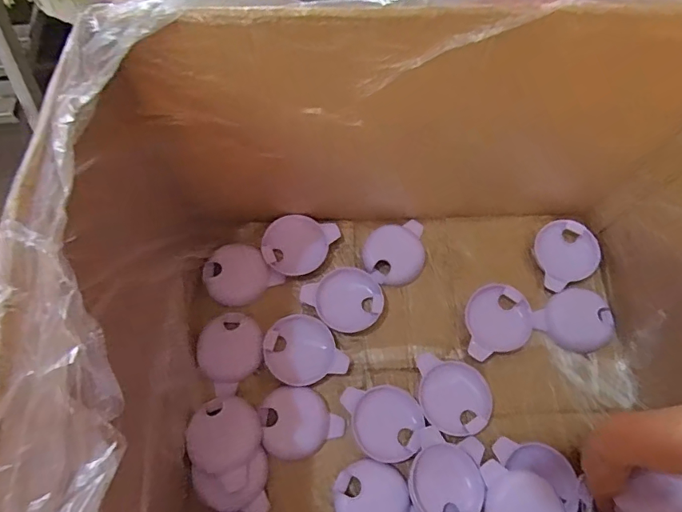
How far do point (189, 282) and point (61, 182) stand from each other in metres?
0.298

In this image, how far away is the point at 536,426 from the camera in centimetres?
59.8

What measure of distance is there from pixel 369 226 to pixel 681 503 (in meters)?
0.463

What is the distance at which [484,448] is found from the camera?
0.573m

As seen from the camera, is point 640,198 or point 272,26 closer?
point 272,26

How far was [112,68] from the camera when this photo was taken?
13.72 inches

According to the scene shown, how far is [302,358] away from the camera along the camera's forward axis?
0.602 meters

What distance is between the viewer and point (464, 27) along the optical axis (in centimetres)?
38.0

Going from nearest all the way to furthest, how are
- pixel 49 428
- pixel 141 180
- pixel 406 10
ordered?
pixel 49 428 < pixel 406 10 < pixel 141 180

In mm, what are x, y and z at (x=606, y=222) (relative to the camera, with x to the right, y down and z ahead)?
(362, -45, 648)

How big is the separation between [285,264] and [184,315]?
15.0 centimetres

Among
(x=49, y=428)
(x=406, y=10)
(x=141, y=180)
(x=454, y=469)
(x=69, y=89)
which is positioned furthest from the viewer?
(x=454, y=469)

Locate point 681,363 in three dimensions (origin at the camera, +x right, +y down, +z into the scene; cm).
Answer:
(38.7, 12.2, 53.9)

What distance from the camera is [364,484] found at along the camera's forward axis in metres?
0.553

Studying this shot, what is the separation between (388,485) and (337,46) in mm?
474

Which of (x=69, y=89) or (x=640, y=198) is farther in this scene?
(x=640, y=198)

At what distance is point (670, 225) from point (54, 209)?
1.982ft

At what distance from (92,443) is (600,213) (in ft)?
2.124

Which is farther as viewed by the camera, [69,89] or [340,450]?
[340,450]

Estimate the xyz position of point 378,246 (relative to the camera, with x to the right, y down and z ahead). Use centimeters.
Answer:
(5.3, -1.3, 67.7)

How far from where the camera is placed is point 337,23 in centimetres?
37.3

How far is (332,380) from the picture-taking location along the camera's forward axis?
0.608 metres

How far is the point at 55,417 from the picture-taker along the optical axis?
0.899 feet
